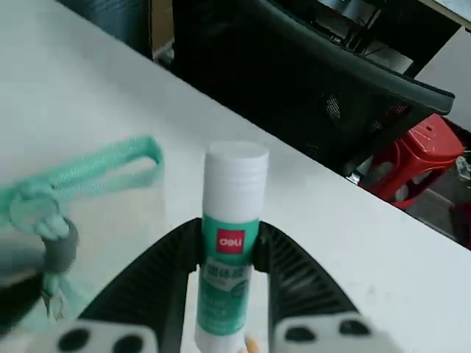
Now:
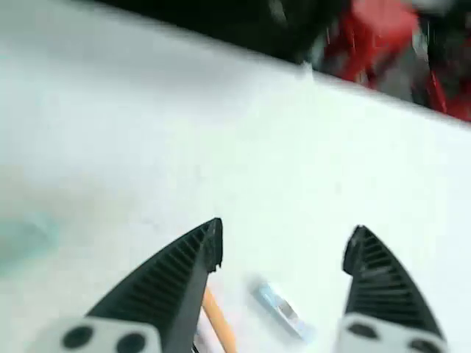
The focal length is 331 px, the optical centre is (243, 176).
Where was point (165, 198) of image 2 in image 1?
hidden
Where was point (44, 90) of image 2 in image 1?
[176, 168]
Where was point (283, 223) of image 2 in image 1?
hidden
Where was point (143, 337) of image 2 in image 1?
on the gripper
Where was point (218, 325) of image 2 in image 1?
out of view
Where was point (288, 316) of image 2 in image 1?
out of view
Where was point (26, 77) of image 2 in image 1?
[167, 156]
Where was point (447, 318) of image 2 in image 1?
out of view
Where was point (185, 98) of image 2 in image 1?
[270, 196]
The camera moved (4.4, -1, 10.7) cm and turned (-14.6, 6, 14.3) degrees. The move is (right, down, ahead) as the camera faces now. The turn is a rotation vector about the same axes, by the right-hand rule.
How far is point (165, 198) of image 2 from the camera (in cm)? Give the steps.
Same point in image 1: hidden, so can't triangulate
Estimated depth: about 31.1 cm
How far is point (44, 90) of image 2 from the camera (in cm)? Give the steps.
Same point in image 1: (176, 168)
Lens distortion: small
Corrected for the turn = (176, 168) rotated by (14.6, -6, -14.3) degrees = (125, 103)
Parallax in x = 125 - 44 = 81 px
Pixels from centre = 125 - 243 = -118 px
Depth = (focal length * move right - pixels from centre * move ahead) / parallax = (331 * 4.4 - (-118) * 10.7) / 81 = (1456.4 - (-1262.6)) / 81 = 2719 / 81 = 33.6 cm
